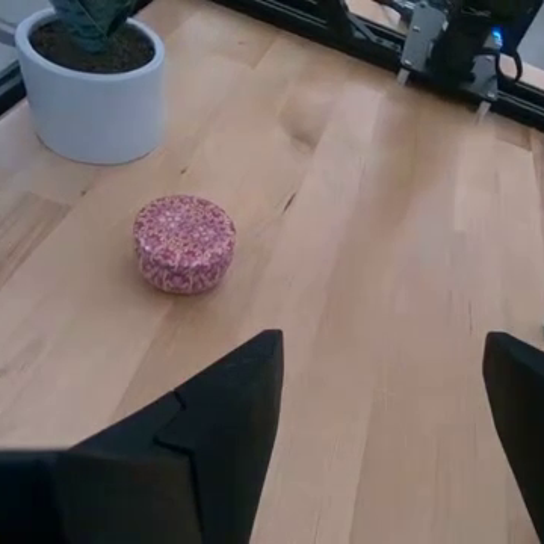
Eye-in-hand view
<question>How far do the fingertips need to slide left or right to match up with the potted plant seen at (92, 76), in centimetres? Round it. Use signs: + is right.</question>
<answer>-17</answer>
<question>How far apart are the jaw tips and the pink patterned tin seen at (186, 241), in centimetres? Round it.</question>
<answer>22</answer>
<question>How far must you still advance to be level with the potted plant seen at (92, 76), in centimetres? Round it.</question>
<answer>25</answer>
<question>by how far is the potted plant seen at (92, 76) above or below the gripper axis in the wrist cam image
[centimetres] Round it. Count up as positive.</question>
<answer>6</answer>
